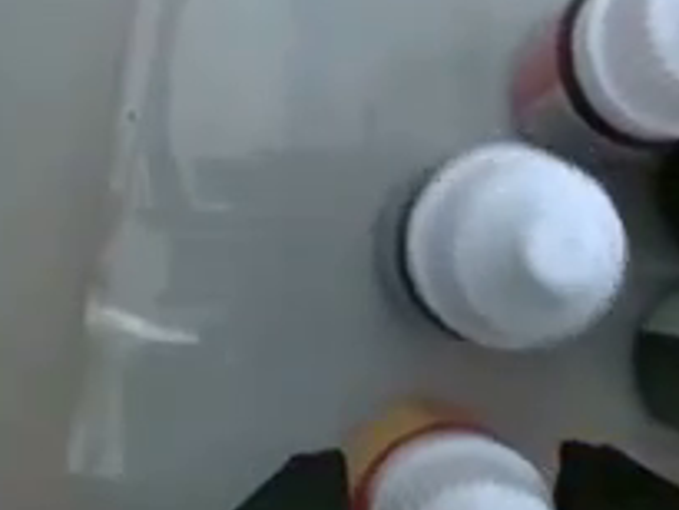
Input: I'm trying to tell which is farther from the camera, the spot at (x=319, y=399) or the spot at (x=614, y=259).
A: the spot at (x=319, y=399)
B: the spot at (x=614, y=259)
Output: A
Input: I'm trying to tell which is farther from the camera, the spot at (x=303, y=163) or the spot at (x=624, y=44).
A: the spot at (x=303, y=163)
B: the spot at (x=624, y=44)
Output: A
Input: From the viewpoint of this shot, is the spot at (x=220, y=418) under 200 mm away?
A: Yes
B: No
Output: A
Input: Give the 3D distance separating the spot at (x=220, y=418) and the spot at (x=319, y=399).
A: 23 mm
B: 12 mm
Output: B
Input: Depth to the spot at (x=190, y=71), please.
A: 71 mm
B: 124 mm
C: 218 mm
Output: B
Input: Camera-to-spot at (x=382, y=435) range?
A: 27 mm
B: 72 mm
C: 44 mm
D: 119 mm
Output: D
Input: Distance, the spot at (x=303, y=163) to the spot at (x=624, y=44)?
A: 123 mm
B: 71 mm
C: 41 mm
Output: C
